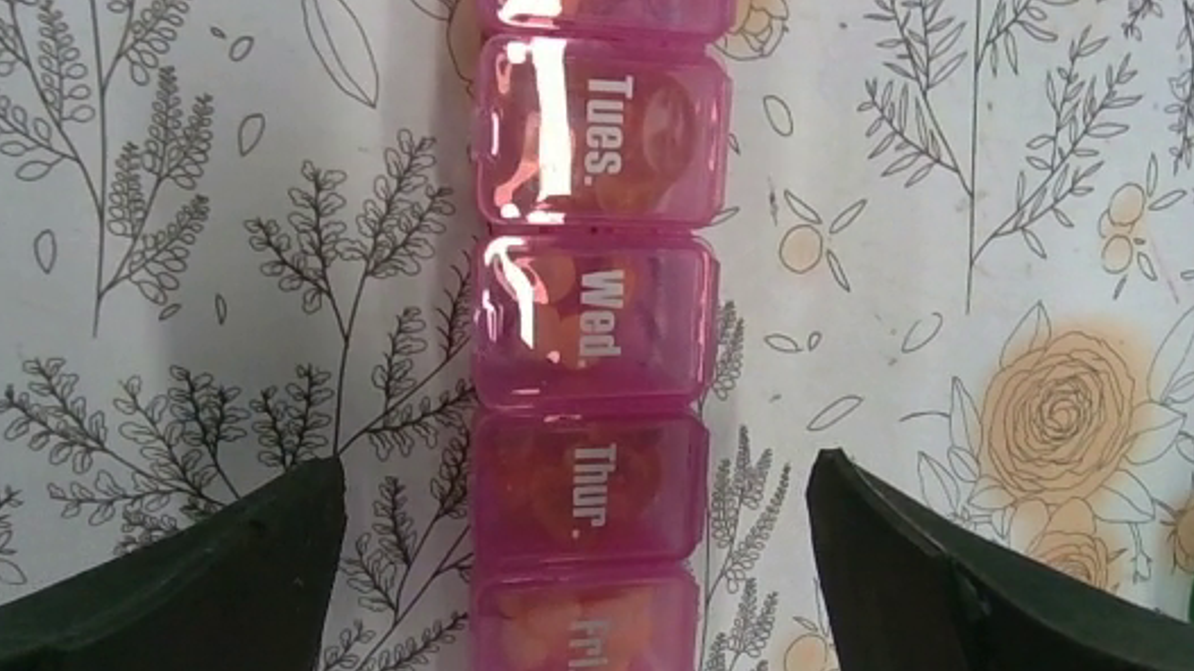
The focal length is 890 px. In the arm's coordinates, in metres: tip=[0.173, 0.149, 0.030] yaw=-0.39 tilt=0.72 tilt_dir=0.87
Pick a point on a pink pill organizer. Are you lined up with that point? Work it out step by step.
Pink pill organizer: pixel (597, 132)
Spot straight below the gripper: (577, 477)
Gap right in the picture ~ 0.002 m
Gap up in the picture ~ 0.056 m
Picture right, in the arm's axes = (cos(yaw), sin(yaw)) = (cos(-0.39), sin(-0.39)) = (0.925, -0.380)
Picture up, in the arm's axes = (-sin(yaw), cos(yaw)) = (0.380, 0.925)
Move = gap right * picture right + gap up * picture up = 0.002 * (0.925, -0.380) + 0.056 * (0.380, 0.925) = (0.023, 0.051) m
Target = tip + move = (0.173, 0.149) + (0.023, 0.051) = (0.196, 0.200) m
Distance to move = sqrt(0.023**2 + 0.051**2) = 0.056 m
Lined up (within 0.02 m)? 0.056 >= 0.02, so no
